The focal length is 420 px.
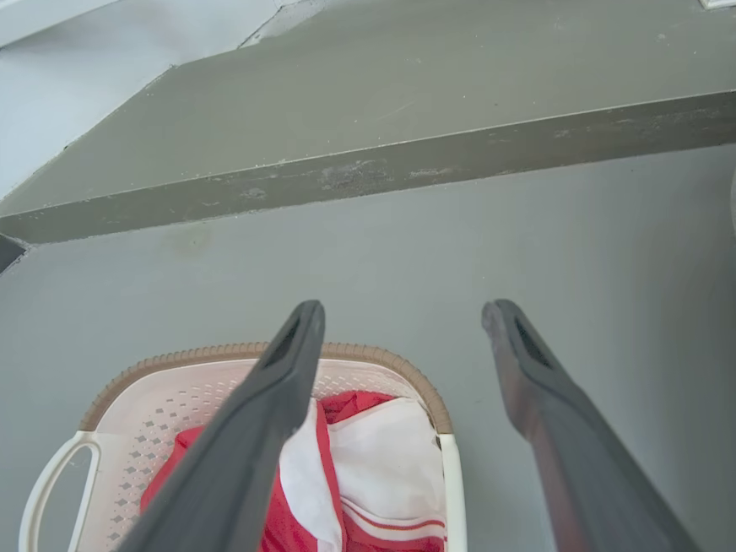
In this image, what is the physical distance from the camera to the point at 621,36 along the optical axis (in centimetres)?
42.0

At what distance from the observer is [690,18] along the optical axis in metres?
0.40

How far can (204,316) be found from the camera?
1.706 feet

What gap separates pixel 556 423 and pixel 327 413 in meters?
0.30

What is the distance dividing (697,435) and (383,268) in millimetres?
319

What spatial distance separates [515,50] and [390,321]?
1.107 ft

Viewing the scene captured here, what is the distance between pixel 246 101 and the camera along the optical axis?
0.57 m

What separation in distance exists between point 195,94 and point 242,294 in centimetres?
32.1

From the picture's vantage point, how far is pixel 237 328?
1.625 ft

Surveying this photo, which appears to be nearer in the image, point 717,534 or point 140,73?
point 717,534

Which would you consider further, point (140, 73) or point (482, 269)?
point (140, 73)

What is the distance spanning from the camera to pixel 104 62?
0.61m

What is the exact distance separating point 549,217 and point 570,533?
41.5cm

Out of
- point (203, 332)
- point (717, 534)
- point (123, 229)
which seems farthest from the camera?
point (123, 229)

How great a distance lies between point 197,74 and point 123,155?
0.17 meters

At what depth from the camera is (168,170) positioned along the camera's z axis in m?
0.55

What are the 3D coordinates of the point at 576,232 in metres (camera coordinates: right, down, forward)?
(0.214, -0.045, 0.411)

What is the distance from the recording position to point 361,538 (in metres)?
0.30

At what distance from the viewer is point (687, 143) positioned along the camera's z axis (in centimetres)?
40.7

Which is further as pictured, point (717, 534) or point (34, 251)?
point (34, 251)

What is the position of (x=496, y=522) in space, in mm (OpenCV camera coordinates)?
(104, 199, 324)

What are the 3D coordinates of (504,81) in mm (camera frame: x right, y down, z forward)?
(149, -212, 441)

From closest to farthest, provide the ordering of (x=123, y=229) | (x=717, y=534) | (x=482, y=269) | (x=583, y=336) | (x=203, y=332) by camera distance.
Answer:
1. (x=717, y=534)
2. (x=583, y=336)
3. (x=482, y=269)
4. (x=203, y=332)
5. (x=123, y=229)
